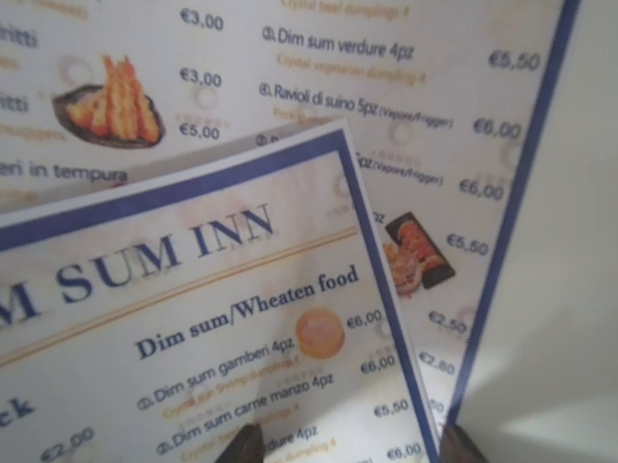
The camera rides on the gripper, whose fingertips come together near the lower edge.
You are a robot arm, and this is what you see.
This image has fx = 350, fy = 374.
the sheet seen at (101,327) horizontal side vs hand - Left.
depth to the sheet seen at (101,327) - 8.2 cm.
